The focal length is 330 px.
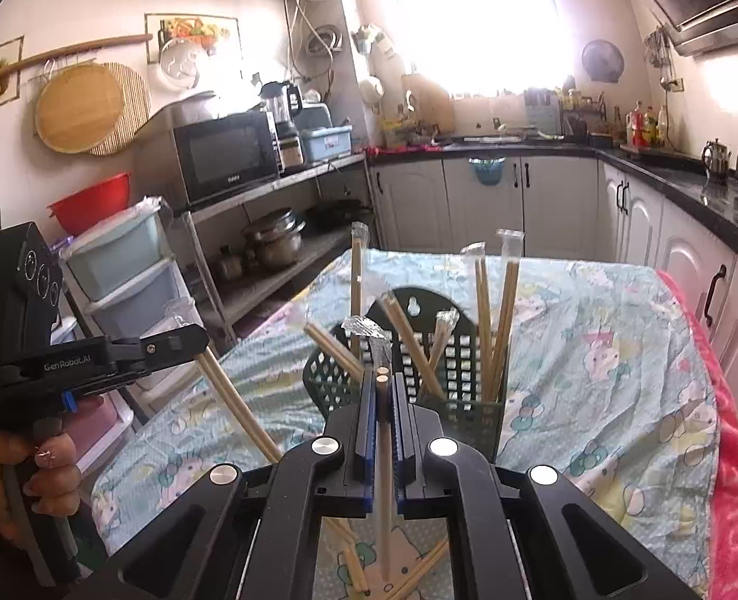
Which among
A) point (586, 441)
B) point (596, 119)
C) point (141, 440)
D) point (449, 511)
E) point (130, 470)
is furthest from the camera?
point (596, 119)

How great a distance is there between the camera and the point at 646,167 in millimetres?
649

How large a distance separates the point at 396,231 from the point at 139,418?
163.0cm

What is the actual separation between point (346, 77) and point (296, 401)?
6.723 feet

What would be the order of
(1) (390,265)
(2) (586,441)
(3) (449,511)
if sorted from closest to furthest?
(3) (449,511) < (2) (586,441) < (1) (390,265)

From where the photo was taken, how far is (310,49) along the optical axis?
5.217 feet

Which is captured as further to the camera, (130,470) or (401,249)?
(401,249)

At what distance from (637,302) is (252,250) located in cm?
132.5

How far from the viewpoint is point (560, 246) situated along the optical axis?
1.51 meters

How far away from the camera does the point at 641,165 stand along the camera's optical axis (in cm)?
68.4

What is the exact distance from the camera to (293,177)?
121.9cm

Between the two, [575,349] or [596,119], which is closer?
[575,349]

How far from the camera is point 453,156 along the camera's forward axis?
1.53m

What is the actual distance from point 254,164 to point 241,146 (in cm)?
8.3

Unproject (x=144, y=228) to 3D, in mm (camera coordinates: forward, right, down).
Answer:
(737, -628, -200)

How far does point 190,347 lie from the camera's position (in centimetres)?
17.6

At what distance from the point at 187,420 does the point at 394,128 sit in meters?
2.12

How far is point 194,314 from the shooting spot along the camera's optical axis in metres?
0.97

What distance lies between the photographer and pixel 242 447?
35.5 cm

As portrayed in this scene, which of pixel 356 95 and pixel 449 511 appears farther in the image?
pixel 356 95

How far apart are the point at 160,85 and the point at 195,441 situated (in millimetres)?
1390

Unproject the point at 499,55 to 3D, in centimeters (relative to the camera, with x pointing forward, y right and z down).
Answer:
(158.7, 85.2, -164.4)

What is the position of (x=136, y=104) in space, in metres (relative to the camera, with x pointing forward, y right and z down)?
(0.846, -0.914, -0.756)
